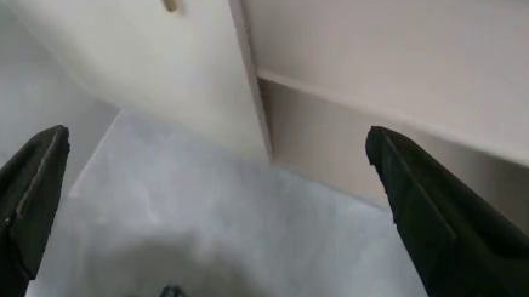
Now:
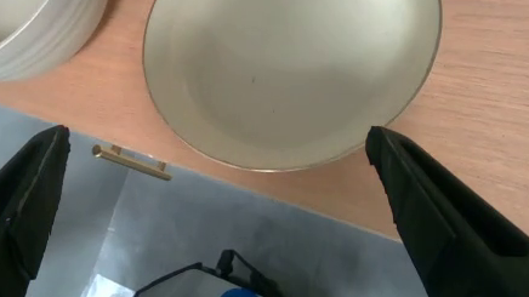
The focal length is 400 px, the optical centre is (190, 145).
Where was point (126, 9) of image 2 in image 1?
out of view
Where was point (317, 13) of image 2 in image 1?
out of view
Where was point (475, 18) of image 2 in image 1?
out of view
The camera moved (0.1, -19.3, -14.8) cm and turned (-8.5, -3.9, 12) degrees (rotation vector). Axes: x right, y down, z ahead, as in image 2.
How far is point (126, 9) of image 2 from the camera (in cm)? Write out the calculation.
In image 1: out of view, so can't triangulate
Depth by eye ≈ 30.0 cm
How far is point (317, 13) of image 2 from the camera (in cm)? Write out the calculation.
In image 1: out of view, so can't triangulate
Depth by eye ≈ 24.6 cm
